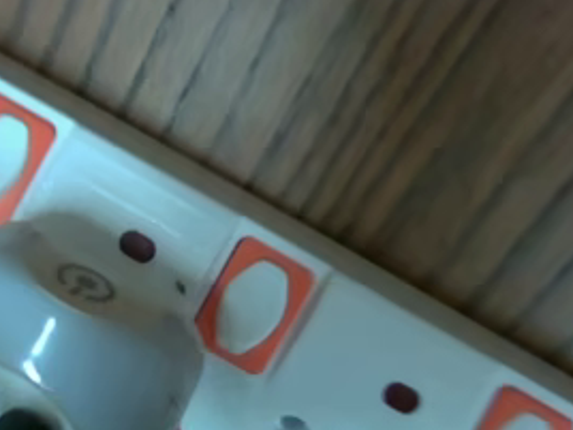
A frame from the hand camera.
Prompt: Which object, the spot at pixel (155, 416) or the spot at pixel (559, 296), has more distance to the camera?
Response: The spot at pixel (559, 296).

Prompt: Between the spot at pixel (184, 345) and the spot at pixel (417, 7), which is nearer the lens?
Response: The spot at pixel (184, 345).

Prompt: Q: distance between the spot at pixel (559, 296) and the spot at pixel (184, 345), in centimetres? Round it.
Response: 8 centimetres.

